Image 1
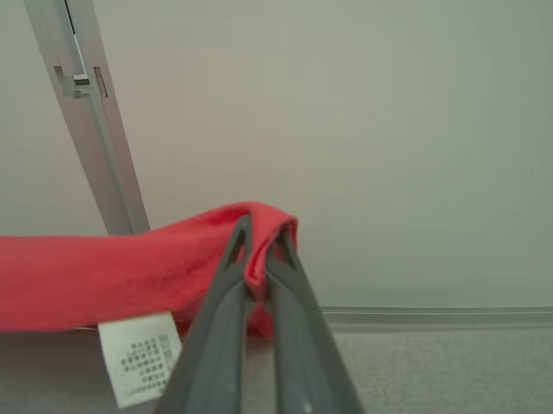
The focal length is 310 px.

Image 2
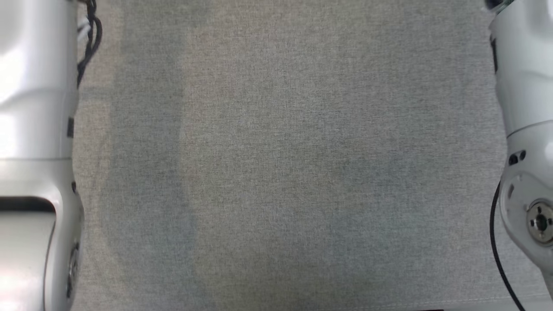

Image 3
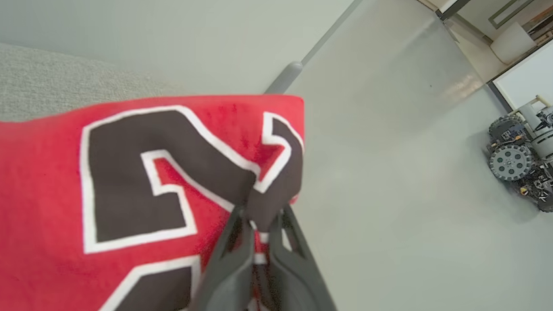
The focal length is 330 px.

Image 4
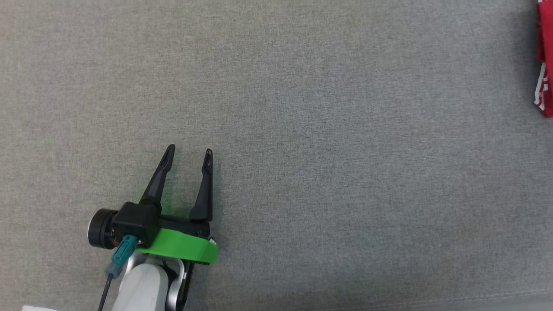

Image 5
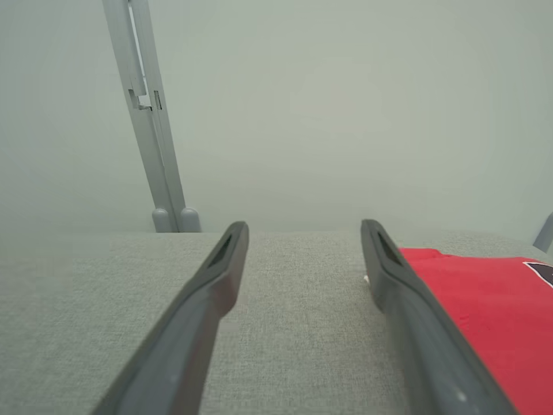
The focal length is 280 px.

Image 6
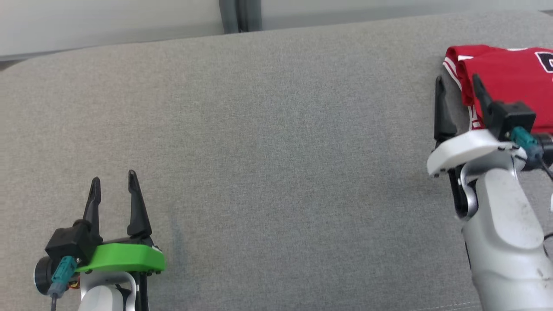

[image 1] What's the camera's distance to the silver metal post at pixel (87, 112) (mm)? Depth: 366 millimetres.
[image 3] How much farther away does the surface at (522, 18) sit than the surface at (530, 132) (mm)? The surface at (522, 18) is farther by 1726 millimetres.
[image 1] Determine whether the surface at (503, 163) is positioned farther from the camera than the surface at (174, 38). yes
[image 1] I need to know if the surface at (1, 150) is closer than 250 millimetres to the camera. no
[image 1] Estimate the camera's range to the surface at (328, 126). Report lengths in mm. About 390 millimetres from the camera.
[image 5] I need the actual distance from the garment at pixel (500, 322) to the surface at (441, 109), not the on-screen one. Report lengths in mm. Somewhere around 500 millimetres.
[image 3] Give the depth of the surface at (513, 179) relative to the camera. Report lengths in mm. It's roughly 1976 millimetres from the lens.
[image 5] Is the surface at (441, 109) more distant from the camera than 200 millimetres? yes
